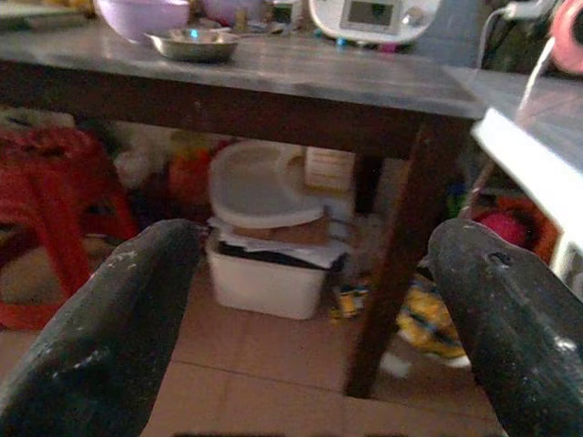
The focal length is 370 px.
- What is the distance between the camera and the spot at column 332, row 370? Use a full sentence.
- The distance from the camera to the spot at column 332, row 370 is 89.1 centimetres.
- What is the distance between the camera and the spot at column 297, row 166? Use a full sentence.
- The distance from the camera to the spot at column 297, row 166 is 111.3 centimetres.
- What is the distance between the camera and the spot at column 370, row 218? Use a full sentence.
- The distance from the camera to the spot at column 370, row 218 is 114.2 centimetres.
